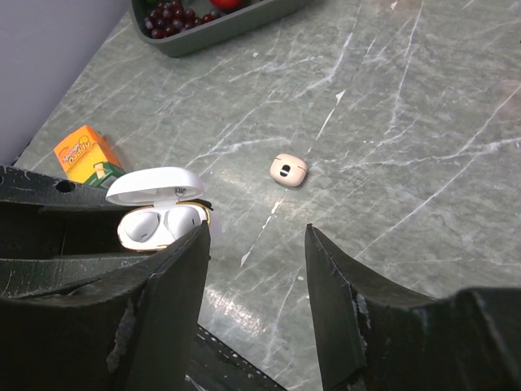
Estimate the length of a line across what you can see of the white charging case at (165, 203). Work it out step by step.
Physical size ≈ 4.8 cm
Opposite edges: (122, 218), (204, 191)
Apparent size = √((204 - 122)² + (218 - 191)²) = 86 px
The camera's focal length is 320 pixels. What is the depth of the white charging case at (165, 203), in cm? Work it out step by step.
Depth = focal length · physical size / apparent size = 320 · 4.8 / 86 = 17.9 cm
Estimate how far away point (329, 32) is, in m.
0.56
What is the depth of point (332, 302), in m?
0.08
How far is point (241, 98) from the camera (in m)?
0.56
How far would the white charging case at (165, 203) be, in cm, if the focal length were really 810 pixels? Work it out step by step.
Depth = focal length · physical size / apparent size = 810 · 4.8 / 86 = 45.2 cm
